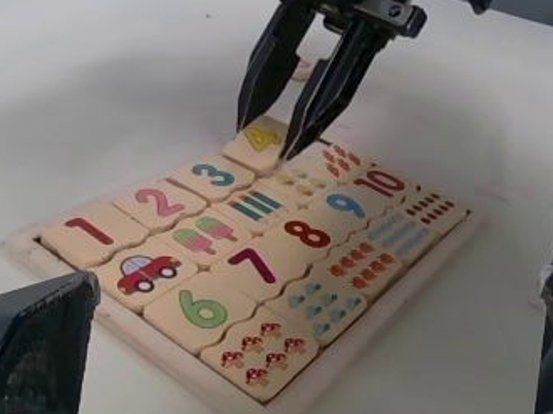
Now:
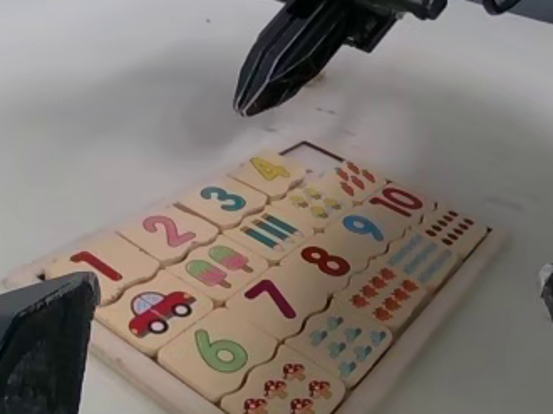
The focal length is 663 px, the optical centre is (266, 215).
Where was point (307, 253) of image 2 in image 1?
[290, 226]
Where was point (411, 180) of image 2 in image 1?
[395, 164]
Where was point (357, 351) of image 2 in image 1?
[332, 314]
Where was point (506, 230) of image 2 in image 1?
[486, 213]
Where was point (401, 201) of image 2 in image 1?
[384, 183]
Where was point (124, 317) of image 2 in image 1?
[114, 277]
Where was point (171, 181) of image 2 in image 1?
[164, 159]
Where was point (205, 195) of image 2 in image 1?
[196, 171]
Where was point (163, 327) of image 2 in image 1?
[149, 287]
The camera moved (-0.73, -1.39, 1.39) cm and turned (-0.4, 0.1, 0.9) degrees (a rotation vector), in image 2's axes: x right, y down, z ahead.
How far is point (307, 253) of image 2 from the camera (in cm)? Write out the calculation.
Same point in image 1: (290, 226)
Lens distortion: small
Without the rotation = (290, 226) rotated by (0.4, -0.1, -0.9) degrees = (289, 221)
Disparity in y = 221 - 253 = -32 px
Pixels from centre = 221 - 215 = 6 px
Depth = (focal length · move down - pixels from centre · move ahead) / disparity = (663 · (-1.39) - 6 · 1.39) / (-32) = (-921.57 - 8.34) / (-32) = -929.91 / (-32) = 29.1 cm
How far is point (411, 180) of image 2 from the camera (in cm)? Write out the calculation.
Same point in image 1: (395, 164)
Lens distortion: small
Without the rotation = (395, 164) rotated by (0.4, -0.1, -0.9) degrees = (393, 157)
Disparity in y = 157 - 180 = -23 px
Pixels from centre = 157 - 215 = -58 px
Depth = (focal length · move down - pixels from centre · move ahead) / disparity = (663 · (-1.39) - (-58) · 1.39) / (-23) = (-921.57 - (-80.62)) / (-23) = -840.95 / (-23) = 36.6 cm
